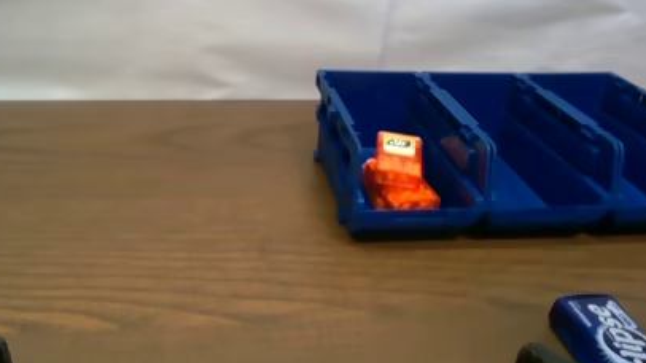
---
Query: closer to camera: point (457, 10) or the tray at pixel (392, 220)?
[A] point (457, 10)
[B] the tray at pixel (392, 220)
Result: [B] the tray at pixel (392, 220)
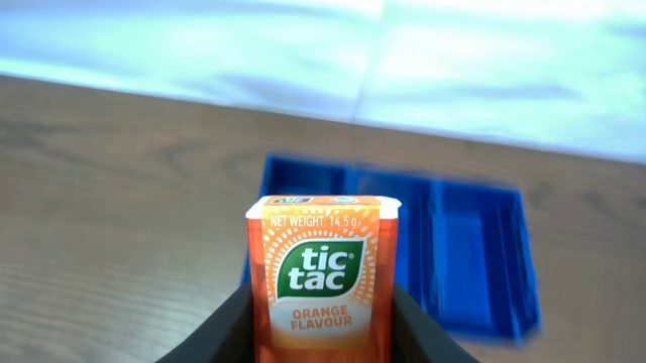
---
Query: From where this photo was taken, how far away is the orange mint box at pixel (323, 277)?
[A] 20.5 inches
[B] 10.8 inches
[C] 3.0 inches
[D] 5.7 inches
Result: [C] 3.0 inches
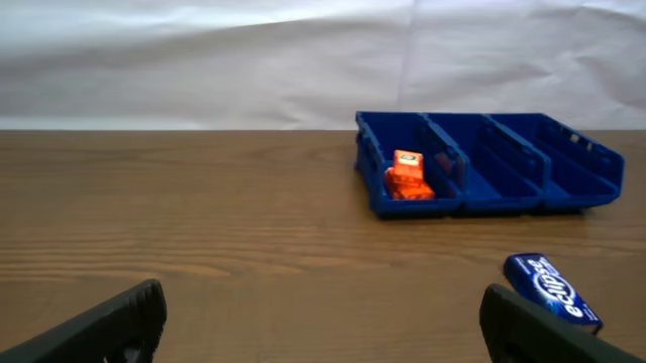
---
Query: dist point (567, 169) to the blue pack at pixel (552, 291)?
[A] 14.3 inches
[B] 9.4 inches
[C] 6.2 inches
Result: [B] 9.4 inches
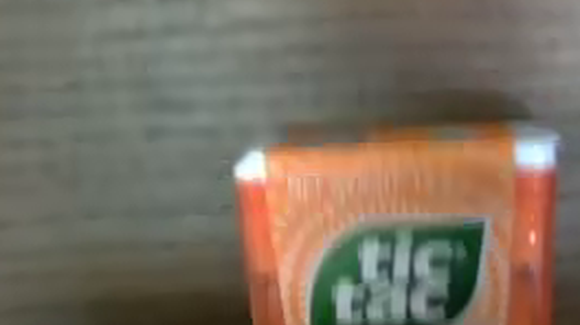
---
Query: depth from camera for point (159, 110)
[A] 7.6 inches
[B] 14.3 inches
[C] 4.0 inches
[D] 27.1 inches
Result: [C] 4.0 inches
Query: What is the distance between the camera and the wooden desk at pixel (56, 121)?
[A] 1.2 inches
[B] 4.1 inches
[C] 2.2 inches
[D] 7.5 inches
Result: [B] 4.1 inches
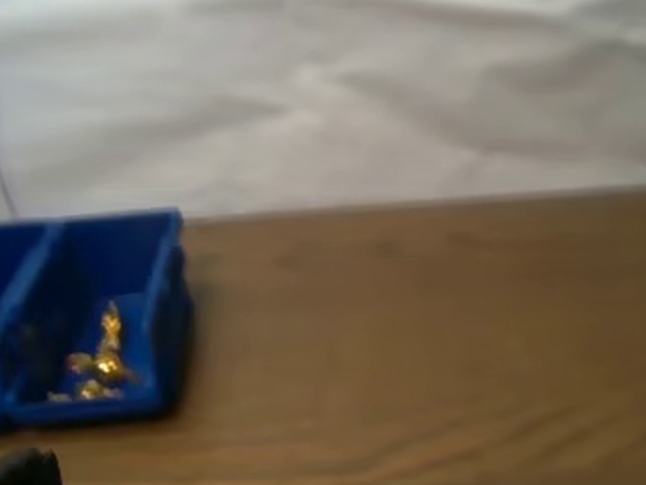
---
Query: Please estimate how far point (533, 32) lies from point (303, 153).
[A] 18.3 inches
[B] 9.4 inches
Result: [B] 9.4 inches
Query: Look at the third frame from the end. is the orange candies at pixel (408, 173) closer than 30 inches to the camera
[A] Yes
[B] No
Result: [A] Yes
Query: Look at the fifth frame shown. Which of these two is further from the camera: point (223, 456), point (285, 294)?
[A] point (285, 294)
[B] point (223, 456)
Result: [A] point (285, 294)
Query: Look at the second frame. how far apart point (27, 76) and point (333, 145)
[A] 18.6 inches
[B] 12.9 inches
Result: [A] 18.6 inches
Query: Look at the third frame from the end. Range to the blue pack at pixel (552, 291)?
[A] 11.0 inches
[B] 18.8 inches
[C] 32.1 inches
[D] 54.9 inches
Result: [A] 11.0 inches
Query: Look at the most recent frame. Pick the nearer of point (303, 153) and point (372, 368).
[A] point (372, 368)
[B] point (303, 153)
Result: [A] point (372, 368)
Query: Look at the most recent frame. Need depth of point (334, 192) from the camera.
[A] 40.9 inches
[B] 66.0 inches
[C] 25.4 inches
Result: [C] 25.4 inches
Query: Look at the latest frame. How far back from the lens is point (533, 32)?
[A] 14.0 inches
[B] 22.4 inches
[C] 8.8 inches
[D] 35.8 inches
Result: [B] 22.4 inches
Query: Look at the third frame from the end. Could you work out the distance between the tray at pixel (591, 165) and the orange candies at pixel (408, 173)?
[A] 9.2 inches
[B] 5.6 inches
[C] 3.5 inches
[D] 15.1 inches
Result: [A] 9.2 inches
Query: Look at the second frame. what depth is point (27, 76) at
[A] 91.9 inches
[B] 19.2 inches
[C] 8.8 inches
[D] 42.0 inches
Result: [B] 19.2 inches
